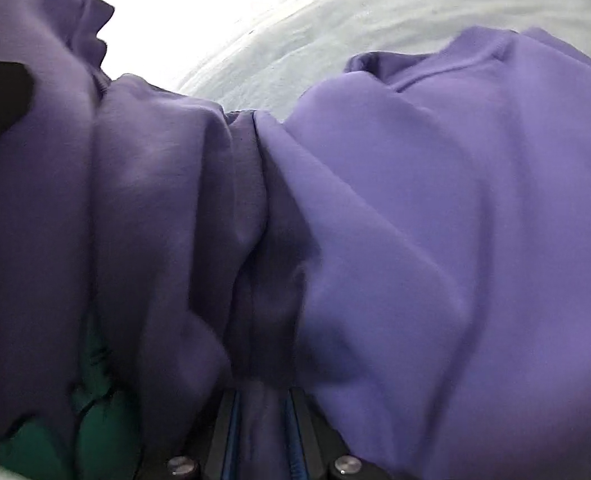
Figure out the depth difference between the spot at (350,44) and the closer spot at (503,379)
Approx. 10.6 inches.

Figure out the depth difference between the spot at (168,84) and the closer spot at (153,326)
Approx. 36.6 inches.

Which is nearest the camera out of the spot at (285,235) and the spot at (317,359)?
The spot at (317,359).

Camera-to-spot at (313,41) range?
Approx. 17.3 inches.

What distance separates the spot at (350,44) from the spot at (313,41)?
Approx. 4.1 inches.

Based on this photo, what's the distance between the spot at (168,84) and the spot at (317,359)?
Approx. 45.0 inches.

